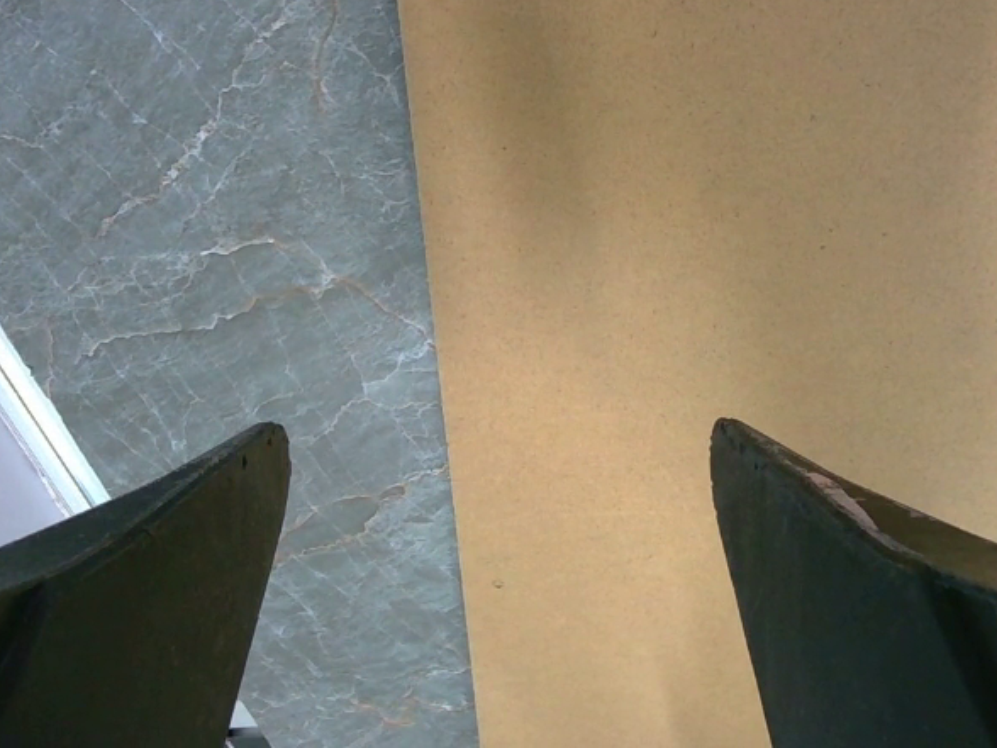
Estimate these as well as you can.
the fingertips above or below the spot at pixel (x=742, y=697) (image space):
above
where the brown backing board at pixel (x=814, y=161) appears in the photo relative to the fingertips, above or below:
above
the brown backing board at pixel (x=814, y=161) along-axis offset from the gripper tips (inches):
2.8
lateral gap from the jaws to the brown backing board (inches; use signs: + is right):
3.1
